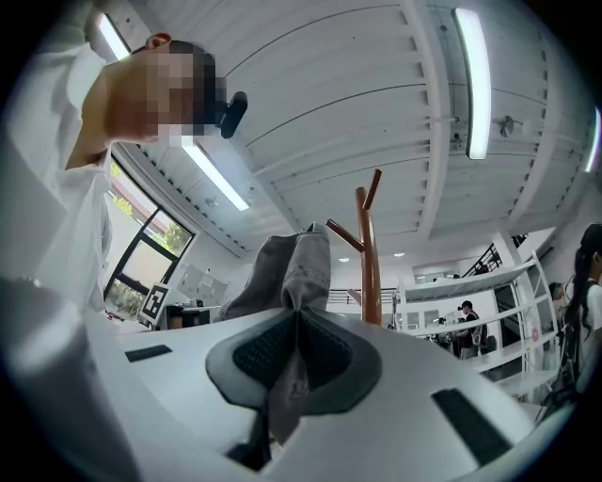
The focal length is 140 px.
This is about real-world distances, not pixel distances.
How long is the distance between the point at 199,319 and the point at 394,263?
6.983m

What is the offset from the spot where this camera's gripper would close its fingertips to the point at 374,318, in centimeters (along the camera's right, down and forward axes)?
(11.8, 6.7, 7.7)

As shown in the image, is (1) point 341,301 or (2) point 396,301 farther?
(1) point 341,301

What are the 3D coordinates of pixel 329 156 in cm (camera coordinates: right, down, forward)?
(30.4, -86.6, 137.0)

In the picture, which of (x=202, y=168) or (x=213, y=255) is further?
(x=213, y=255)

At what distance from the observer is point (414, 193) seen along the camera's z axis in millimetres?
1456

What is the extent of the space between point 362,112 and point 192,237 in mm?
3674

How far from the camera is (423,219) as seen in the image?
162.1 centimetres

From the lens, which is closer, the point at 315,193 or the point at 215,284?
the point at 315,193

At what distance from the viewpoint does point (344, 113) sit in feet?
3.280

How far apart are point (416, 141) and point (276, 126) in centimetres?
140.0

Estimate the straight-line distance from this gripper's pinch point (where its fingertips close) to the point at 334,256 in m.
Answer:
2.468

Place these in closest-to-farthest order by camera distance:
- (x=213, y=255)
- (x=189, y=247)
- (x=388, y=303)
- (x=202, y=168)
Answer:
(x=202, y=168), (x=189, y=247), (x=213, y=255), (x=388, y=303)

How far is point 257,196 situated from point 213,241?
1.827 meters

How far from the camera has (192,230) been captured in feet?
8.805

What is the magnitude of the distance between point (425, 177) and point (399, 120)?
2.429 feet

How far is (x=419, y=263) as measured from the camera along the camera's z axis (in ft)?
17.353

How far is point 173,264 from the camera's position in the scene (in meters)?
2.336

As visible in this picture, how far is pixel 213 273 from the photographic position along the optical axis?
2894mm

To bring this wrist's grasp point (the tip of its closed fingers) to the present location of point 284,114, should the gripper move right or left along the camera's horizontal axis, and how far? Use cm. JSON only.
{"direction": "left", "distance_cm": 14.7}

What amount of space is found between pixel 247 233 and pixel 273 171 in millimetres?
1680

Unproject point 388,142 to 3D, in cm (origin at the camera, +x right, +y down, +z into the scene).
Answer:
(85.0, -93.8, 111.0)

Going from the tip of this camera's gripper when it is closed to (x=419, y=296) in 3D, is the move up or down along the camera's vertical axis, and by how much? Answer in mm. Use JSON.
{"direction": "down", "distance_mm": 609}

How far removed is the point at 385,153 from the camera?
1.205 m

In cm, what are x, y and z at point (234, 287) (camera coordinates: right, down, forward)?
(-168.1, 124.3, 334.0)

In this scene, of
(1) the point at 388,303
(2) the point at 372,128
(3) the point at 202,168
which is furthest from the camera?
(1) the point at 388,303

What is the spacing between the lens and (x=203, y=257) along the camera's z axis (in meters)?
2.754
